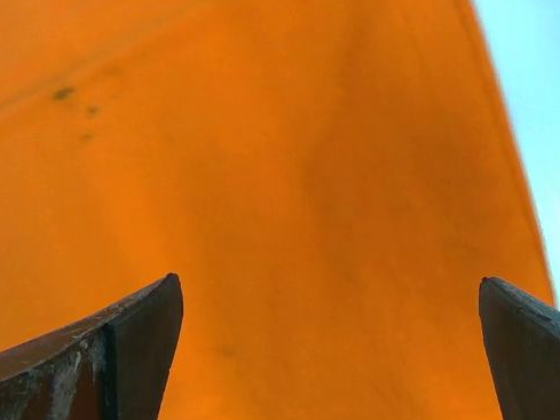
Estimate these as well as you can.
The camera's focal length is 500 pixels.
Looking through the camera, the spot at column 372, row 222 is about 0.227 m away.
Of the spot at column 517, row 247 and the spot at column 14, row 190, the one nearer the lens is the spot at column 517, row 247.
The picture puts the spot at column 172, row 42 at a depth of 0.267 m.
